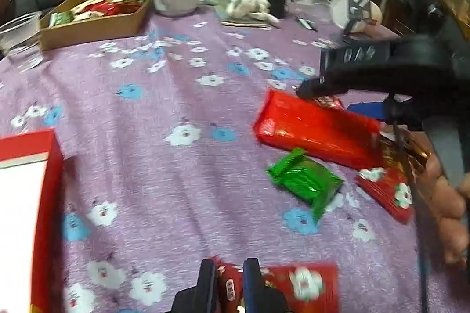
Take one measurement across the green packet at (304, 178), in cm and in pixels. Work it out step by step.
Physical size ≈ 4.6 cm
Endpoints: (281, 157), (330, 202)
Apparent size = √((330 - 281)² + (202 - 157)²) = 67 px
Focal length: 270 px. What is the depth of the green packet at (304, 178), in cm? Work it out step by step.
Depth = focal length · physical size / apparent size = 270 · 4.6 / 67 = 18.5 cm
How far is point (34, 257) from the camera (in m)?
0.107
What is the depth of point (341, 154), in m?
0.196
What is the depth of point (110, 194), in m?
0.168
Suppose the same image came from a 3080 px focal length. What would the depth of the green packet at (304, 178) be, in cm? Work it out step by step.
Depth = focal length · physical size / apparent size = 3080 · 4.6 / 67 = 211.5 cm
